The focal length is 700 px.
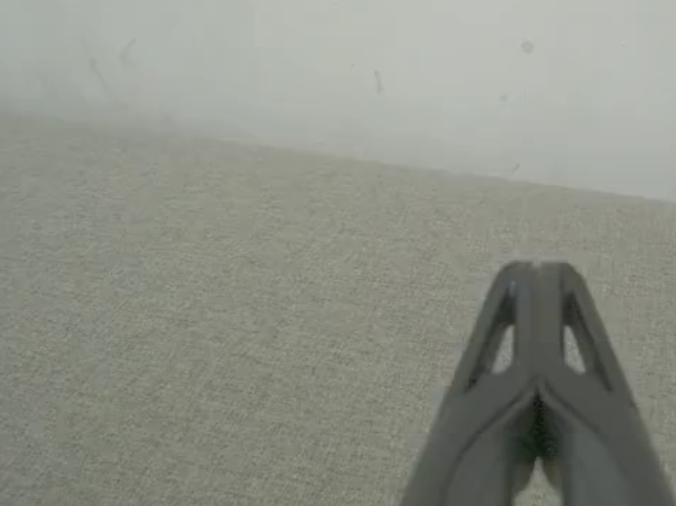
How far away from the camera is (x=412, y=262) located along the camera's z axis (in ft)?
1.20

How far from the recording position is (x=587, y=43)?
50.2 cm

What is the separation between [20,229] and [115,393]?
15.1cm

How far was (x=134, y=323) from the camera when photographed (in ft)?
1.13

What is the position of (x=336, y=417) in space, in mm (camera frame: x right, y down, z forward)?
(0, 64, 284)

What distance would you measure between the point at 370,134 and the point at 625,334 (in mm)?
372

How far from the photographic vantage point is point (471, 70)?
556 millimetres

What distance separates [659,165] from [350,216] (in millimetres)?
282

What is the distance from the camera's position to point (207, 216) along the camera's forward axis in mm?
421

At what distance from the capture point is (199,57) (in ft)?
2.16

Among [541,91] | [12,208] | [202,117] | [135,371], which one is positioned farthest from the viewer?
[202,117]

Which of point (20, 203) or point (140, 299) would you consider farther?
point (20, 203)

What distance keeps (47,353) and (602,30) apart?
0.41m

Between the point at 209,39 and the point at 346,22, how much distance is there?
128 mm

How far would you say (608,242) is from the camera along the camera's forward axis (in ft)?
1.21

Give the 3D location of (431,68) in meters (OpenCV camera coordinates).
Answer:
(0.075, -0.150, 0.570)

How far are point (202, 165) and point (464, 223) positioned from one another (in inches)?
7.08

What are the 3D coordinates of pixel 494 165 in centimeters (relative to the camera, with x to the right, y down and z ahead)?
(13.3, -7.7, 59.7)

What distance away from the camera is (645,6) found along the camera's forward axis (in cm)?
46.8

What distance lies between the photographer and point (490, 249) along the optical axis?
0.37m

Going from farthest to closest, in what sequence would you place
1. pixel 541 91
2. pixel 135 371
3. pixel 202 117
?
pixel 202 117 > pixel 541 91 > pixel 135 371

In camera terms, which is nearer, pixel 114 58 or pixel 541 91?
pixel 541 91
